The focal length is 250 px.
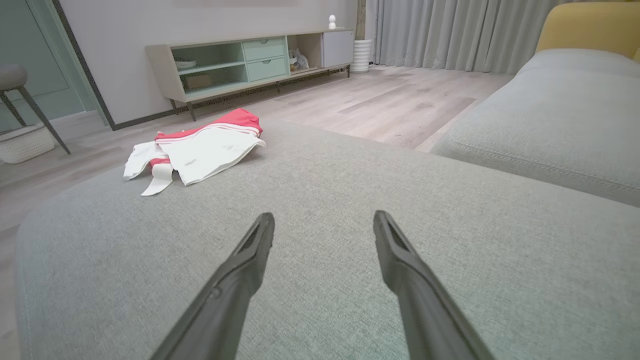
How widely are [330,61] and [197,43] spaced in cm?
140.5

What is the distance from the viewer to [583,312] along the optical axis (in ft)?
0.48

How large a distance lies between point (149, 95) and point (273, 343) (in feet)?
7.68

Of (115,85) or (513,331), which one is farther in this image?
(115,85)

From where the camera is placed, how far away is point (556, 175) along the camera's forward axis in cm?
40.1

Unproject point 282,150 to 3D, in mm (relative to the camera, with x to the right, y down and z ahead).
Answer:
(-60, -79, 392)

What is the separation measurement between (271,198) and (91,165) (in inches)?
64.00

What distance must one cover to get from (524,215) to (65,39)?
7.841 feet

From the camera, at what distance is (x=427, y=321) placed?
6.2 cm

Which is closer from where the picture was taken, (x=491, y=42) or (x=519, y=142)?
(x=519, y=142)

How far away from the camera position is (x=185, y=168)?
0.33 m

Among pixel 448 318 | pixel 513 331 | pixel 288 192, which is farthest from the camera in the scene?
pixel 288 192

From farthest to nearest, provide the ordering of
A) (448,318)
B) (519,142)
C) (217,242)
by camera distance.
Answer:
(519,142) → (217,242) → (448,318)

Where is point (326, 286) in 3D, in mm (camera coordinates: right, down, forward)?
(4, 63, 181)

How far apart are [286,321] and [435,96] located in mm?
2333

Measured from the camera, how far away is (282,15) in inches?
94.36

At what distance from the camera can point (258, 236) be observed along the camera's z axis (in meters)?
0.09

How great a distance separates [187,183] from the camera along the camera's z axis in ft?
1.04

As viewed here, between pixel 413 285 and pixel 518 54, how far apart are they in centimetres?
373.9

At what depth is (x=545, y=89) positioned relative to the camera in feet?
2.32

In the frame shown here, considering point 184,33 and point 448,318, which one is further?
point 184,33

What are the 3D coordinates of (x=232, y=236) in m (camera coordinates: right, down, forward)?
(-0.083, 0.034, 0.234)

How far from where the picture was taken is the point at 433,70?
121.79 inches
